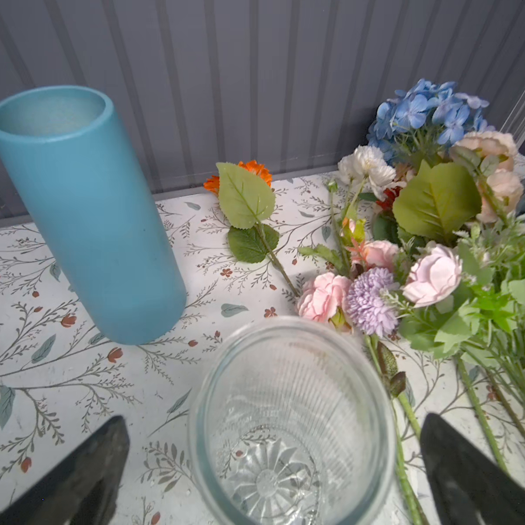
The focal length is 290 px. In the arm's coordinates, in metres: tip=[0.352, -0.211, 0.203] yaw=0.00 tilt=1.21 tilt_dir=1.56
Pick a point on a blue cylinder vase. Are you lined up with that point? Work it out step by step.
Blue cylinder vase: pixel (101, 256)
Where the gripper would land, going straight down: (263, 505)
Error right in the picture: about -0.126 m
Error up in the picture: about 0.129 m
Picture right, in the arm's axes = (cos(yaw), sin(yaw)) = (cos(0.00), sin(0.00)) = (1.000, 0.000)
Picture up, in the arm's axes = (-sin(yaw), cos(yaw)) = (0.000, 1.000)
Move = error right * picture right + error up * picture up = -0.126 * (1.000, 0.000) + 0.129 * (0.000, 1.000) = (-0.126, 0.129) m
Goal = tip + move = (0.352, -0.211) + (-0.126, 0.129) = (0.226, -0.082) m
Distance to move = sqrt((-0.126)^2 + 0.129^2) = 0.180 m
Lined up (within 0.02 m)? 0.180 >= 0.02, so no
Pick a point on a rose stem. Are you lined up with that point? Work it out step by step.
Rose stem: pixel (469, 385)
Where the gripper would land, going straight down: (263, 505)
Error right in the picture: about 0.210 m
Error up in the picture: about 0.089 m
Picture right, in the arm's axes = (cos(yaw), sin(yaw)) = (cos(0.00), sin(0.00)) = (1.000, 0.000)
Picture up, in the arm's axes = (-sin(yaw), cos(yaw)) = (0.000, 1.000)
Move = error right * picture right + error up * picture up = 0.210 * (1.000, 0.000) + 0.089 * (0.000, 1.000) = (0.210, 0.089) m
Goal = tip + move = (0.352, -0.211) + (0.210, 0.089) = (0.562, -0.122) m
Distance to move = sqrt(0.210^2 + 0.089^2) = 0.228 m
Lined up (within 0.02 m)? 0.228 >= 0.02, so no
